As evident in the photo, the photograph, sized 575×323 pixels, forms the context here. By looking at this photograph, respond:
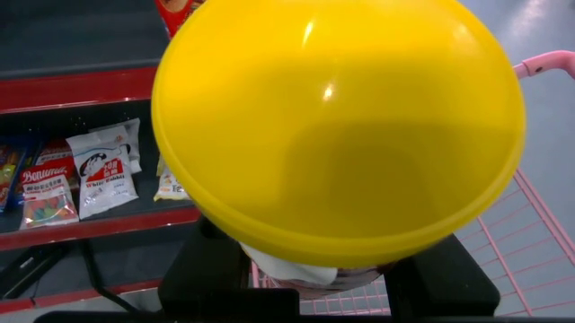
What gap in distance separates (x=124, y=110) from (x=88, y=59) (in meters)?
0.456

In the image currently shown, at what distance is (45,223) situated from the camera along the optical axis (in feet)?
2.223

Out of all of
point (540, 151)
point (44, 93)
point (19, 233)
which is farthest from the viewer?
point (540, 151)

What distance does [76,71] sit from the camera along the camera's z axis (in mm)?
364

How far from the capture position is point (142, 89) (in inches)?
14.96

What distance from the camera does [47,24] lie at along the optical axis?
16.79 inches

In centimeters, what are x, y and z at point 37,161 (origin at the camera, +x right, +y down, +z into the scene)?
(-62.7, -0.5, 73.9)

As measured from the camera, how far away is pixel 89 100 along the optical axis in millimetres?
379

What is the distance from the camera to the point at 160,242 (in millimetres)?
1048

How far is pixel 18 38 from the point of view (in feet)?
1.328

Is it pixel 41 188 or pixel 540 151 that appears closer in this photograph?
pixel 41 188

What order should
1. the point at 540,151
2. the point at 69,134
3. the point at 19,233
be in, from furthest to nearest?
the point at 540,151 → the point at 69,134 → the point at 19,233

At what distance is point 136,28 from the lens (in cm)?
42.1

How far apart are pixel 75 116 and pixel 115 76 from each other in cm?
53.8

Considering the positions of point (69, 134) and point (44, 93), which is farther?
point (69, 134)

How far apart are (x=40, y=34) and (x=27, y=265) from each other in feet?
3.007

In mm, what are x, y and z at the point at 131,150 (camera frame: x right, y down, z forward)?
(-396, -35, 753)

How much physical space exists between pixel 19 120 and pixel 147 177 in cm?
37.5

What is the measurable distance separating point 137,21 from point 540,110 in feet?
6.329

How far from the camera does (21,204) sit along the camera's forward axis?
696mm

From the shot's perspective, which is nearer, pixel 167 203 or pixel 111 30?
pixel 111 30

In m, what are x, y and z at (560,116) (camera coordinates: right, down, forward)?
(1.435, -0.252, 1.540)

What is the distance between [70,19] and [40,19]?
42 millimetres
